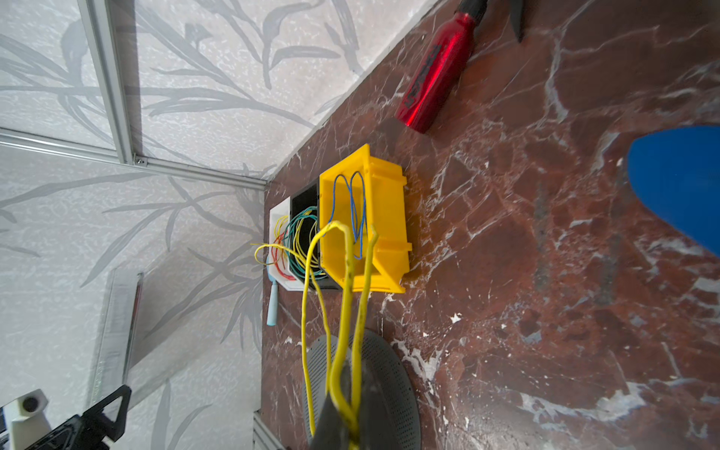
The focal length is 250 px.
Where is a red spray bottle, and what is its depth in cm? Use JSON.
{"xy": [448, 52], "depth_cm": 28.4}
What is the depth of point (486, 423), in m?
0.26
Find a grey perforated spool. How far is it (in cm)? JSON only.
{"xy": [381, 358], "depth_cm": 37.7}
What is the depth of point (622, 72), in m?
0.20
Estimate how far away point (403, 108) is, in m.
0.32
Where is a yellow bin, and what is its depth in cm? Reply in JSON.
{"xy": [381, 174], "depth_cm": 33.3}
